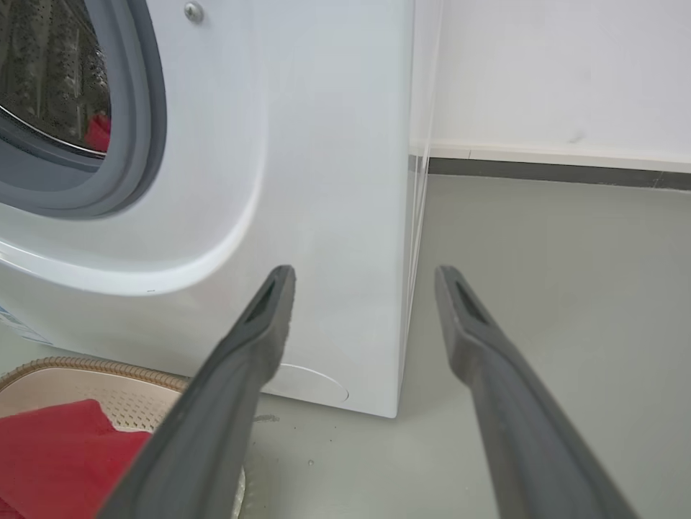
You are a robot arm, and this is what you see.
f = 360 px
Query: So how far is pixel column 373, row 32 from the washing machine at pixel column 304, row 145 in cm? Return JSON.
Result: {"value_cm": 6.4}
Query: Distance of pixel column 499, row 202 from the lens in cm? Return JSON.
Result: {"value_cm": 75.7}
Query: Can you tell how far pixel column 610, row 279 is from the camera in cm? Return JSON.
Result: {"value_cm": 58.3}
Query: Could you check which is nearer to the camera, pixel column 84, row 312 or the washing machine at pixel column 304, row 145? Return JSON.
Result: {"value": "washing machine at pixel column 304, row 145"}
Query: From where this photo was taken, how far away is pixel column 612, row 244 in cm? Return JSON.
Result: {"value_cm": 63.4}
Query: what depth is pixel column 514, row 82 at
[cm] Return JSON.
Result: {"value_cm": 66.2}
